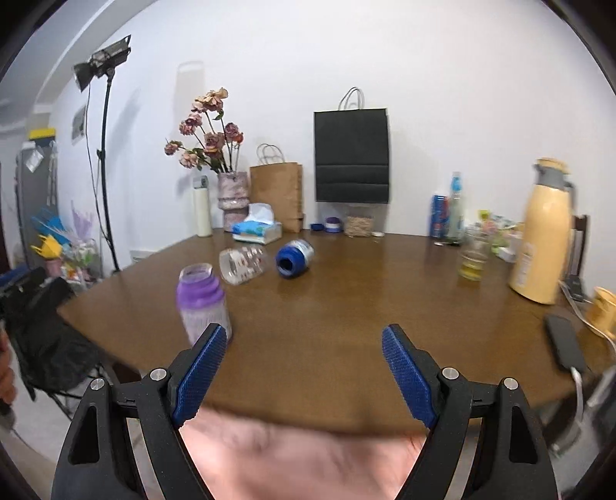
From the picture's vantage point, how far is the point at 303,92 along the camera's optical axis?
754 millimetres

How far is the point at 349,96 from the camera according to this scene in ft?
2.378

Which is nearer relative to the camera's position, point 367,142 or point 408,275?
point 408,275

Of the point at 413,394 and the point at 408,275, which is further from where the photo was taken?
the point at 408,275

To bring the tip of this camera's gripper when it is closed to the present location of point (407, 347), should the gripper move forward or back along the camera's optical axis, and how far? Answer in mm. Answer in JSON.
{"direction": "back", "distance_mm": 41}

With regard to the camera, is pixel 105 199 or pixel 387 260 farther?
pixel 105 199

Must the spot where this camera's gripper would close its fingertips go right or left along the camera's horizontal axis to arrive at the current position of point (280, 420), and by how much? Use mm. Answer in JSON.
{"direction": "left", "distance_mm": 24}

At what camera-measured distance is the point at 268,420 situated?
0.189m

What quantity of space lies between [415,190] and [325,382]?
799mm

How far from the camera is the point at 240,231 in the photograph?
0.751 meters

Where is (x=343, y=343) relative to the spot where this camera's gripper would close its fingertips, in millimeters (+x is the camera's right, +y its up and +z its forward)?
(49, -70, 163)

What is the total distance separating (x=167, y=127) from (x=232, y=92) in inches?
16.31

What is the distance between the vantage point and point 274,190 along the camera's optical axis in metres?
0.865

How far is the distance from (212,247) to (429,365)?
0.744 metres

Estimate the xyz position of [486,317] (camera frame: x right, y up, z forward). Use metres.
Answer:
(0.313, -0.096, 0.309)

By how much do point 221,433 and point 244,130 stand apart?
1.007 metres

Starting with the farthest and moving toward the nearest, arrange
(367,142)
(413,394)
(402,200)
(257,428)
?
1. (402,200)
2. (367,142)
3. (257,428)
4. (413,394)

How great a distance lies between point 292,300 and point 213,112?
92.1cm

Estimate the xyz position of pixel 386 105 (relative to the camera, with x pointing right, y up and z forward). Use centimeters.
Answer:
(30.4, 58.3, 70.5)

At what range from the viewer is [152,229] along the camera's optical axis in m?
1.155

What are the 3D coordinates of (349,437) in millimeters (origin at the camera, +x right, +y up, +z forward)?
(46, -182, 193)

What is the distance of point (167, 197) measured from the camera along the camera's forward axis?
41.71 inches

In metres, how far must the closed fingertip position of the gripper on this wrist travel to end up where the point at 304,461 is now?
0.159

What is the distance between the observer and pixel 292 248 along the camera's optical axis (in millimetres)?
483

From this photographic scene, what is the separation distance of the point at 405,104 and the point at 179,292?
927 millimetres

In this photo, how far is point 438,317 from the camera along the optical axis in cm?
33.2

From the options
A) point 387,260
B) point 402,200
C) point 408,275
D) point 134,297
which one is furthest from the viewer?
point 402,200
